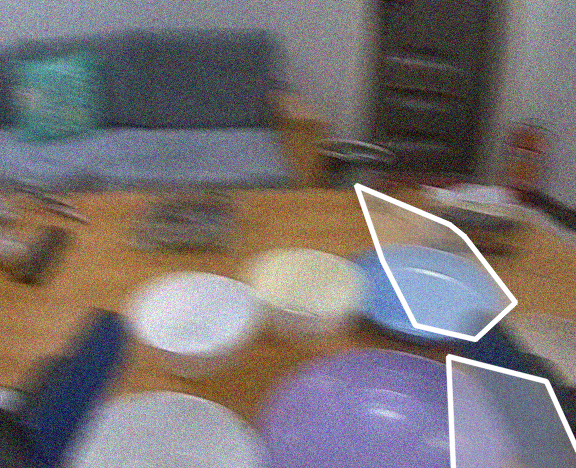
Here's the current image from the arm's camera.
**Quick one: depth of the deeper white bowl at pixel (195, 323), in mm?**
About 403 mm.

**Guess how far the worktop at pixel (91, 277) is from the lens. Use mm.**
About 490 mm.

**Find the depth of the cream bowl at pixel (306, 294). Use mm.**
About 458 mm.

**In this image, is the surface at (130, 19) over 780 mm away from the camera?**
Yes.

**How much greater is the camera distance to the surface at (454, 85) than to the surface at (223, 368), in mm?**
About 1785 mm.

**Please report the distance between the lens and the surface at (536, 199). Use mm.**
About 2009 mm.

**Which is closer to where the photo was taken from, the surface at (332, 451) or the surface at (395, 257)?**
The surface at (332, 451).

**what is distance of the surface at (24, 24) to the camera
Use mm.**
About 1495 mm.

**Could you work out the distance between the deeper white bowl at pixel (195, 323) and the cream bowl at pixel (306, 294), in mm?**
About 133 mm.

